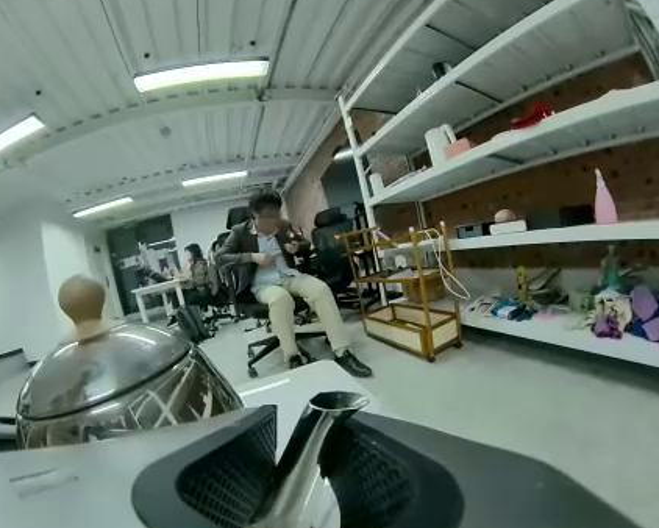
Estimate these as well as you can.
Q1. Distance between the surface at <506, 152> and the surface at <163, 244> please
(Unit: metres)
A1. 5.37m

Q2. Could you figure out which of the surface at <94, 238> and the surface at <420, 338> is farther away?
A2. The surface at <94, 238>

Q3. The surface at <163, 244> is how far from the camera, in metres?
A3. 4.26m

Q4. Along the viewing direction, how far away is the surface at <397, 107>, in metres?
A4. 1.89m

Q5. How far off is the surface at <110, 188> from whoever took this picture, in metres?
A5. 3.23m

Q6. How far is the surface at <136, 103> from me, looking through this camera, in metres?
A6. 1.88m

